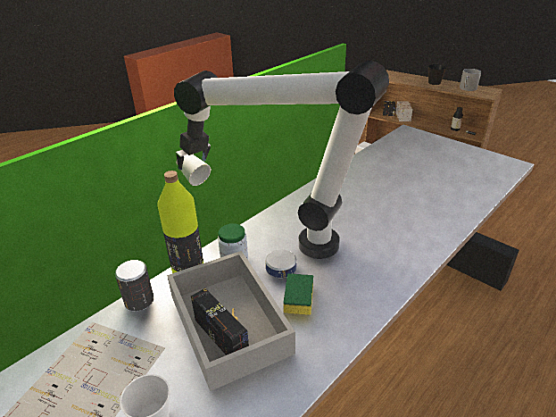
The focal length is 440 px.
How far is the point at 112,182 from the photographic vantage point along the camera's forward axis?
138.2cm

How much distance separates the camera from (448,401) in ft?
5.264

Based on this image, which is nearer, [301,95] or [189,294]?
[301,95]

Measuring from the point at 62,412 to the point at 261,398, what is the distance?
397 millimetres

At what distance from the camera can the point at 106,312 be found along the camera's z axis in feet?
3.607

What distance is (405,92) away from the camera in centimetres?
257.3

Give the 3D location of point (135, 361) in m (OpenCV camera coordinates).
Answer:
(-0.316, 0.338, 0.979)

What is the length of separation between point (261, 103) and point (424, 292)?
4.473 ft

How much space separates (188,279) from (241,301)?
0.144 meters

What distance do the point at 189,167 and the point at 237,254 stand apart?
0.341 metres

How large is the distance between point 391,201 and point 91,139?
95.3 cm

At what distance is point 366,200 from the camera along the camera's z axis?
4.847ft

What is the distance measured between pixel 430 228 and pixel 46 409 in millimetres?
1092

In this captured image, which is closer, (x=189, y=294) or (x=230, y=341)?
(x=230, y=341)

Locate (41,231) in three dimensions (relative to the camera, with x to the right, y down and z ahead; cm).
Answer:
(-68.2, 6.7, 127.3)

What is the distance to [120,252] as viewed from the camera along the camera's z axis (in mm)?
1512

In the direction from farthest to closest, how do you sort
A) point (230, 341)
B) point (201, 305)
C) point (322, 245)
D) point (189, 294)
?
point (322, 245), point (189, 294), point (201, 305), point (230, 341)

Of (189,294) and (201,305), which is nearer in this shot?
(201,305)

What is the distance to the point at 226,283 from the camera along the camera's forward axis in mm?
1168

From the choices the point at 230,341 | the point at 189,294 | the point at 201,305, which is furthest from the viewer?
the point at 189,294

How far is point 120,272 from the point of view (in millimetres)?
1054

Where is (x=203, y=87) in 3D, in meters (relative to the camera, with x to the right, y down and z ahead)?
(-0.191, -0.314, 1.140)

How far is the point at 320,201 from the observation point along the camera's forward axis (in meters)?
1.152
